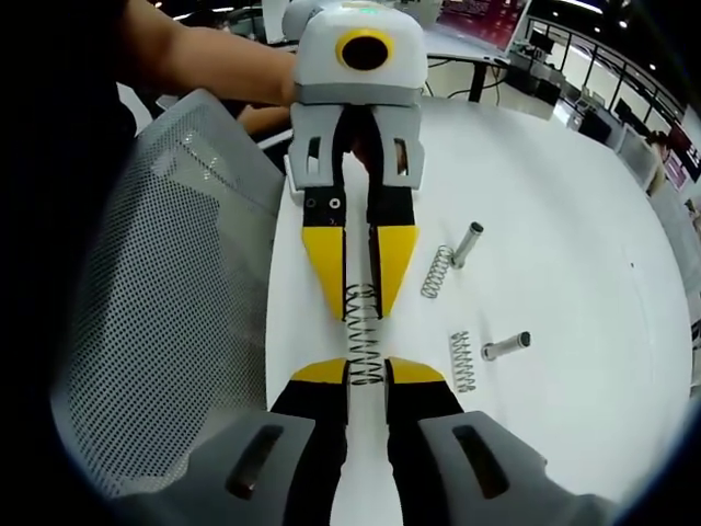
the point at (257, 344) distance to camera = 20.9 centimeters
the point at (460, 414) distance to camera = 5.6 centimeters
distance camera to the point at (318, 137) = 11.7 centimeters
range delta the point at (163, 214) minus the point at (431, 378) = 5.6 centimeters
closer one (the point at (538, 135), the point at (375, 406)) = The point at (375, 406)
